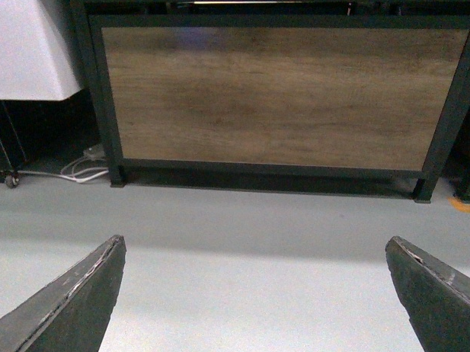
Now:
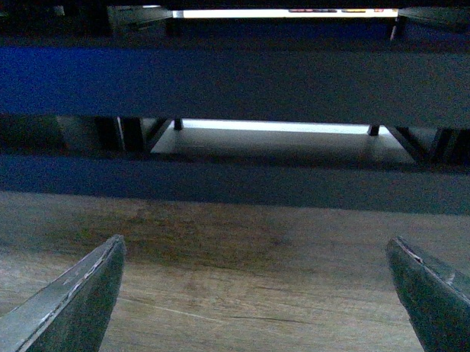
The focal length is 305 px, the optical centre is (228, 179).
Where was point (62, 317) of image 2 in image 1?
on the gripper
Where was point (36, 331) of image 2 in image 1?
on the gripper
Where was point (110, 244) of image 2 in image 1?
on the gripper
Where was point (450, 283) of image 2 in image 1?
on the gripper
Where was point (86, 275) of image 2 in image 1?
on the gripper
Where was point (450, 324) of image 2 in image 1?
on the gripper
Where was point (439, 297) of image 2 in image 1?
on the gripper
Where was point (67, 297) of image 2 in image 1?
on the gripper
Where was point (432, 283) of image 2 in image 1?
on the gripper
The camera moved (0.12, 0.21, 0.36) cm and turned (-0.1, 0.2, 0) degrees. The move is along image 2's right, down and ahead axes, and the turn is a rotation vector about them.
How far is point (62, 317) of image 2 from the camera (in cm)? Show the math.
Match in image 1: it moves with the camera, so can't triangulate
Estimated depth: about 6.8 cm
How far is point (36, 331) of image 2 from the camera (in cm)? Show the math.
Match in image 1: it moves with the camera, so can't triangulate
Estimated depth: about 6.1 cm
